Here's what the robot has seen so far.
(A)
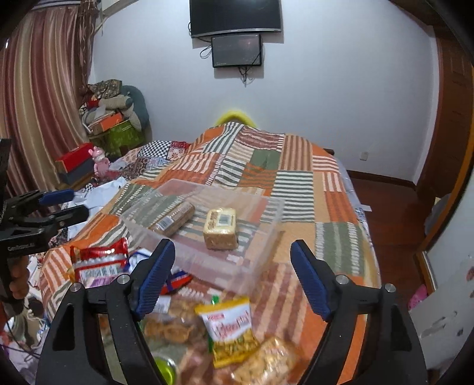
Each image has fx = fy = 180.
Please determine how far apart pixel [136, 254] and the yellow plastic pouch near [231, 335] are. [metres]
Approximately 0.174 m
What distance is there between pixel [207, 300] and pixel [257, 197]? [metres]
Approximately 0.190 m
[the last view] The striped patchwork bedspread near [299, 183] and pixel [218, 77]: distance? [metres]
Approximately 1.260 m
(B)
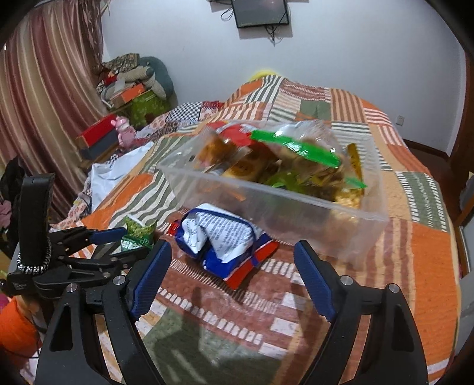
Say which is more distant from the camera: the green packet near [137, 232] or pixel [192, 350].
The green packet near [137, 232]
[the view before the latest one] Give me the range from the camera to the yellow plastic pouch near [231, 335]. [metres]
Approximately 0.163 m
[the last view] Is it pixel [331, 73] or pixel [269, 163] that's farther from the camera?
Pixel [331, 73]
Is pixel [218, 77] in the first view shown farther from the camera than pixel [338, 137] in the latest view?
Yes
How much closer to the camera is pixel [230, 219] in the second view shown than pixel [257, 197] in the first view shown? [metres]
0.163 m
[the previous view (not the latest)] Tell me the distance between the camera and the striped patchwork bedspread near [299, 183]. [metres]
Approximately 0.538 m
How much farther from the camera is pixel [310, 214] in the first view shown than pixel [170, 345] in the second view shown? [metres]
0.276 m
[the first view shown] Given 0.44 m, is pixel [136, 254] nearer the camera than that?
Yes
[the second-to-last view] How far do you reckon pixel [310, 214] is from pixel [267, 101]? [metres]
Approximately 1.273 m
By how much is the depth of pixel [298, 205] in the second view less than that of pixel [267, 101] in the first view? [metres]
1.206 m
